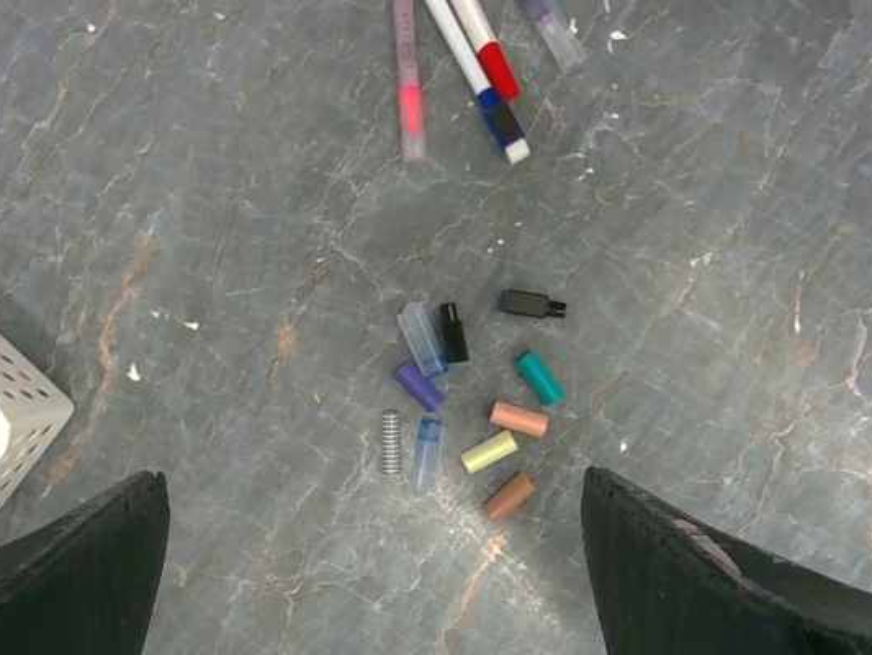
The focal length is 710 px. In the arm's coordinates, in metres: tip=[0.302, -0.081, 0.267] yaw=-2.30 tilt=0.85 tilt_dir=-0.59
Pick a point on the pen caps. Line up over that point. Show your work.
Pen caps: pixel (519, 420)
Spot straight below the gripper: (447, 409)
Gap right in the picture ≈ 0.039 m
Gap up in the picture ≈ -0.005 m
Picture right, in the arm's axes = (cos(yaw), sin(yaw)) = (cos(-2.30), sin(-2.30)) = (-0.666, -0.746)
Picture up, in the arm's axes = (-sin(yaw), cos(yaw)) = (0.746, -0.666)
Move = gap right × picture right + gap up × picture up = 0.039 × (-0.666, -0.746) + (-0.005) × (0.746, -0.666) = (-0.030, -0.026) m
Target = tip + move = (0.302, -0.081) + (-0.030, -0.026) = (0.272, -0.107) m
Distance to move = √((-0.030)² + (-0.026)²) = 0.040 m
Already lined up (within 0.02 m)? 0.040 ≥ 0.02, so no
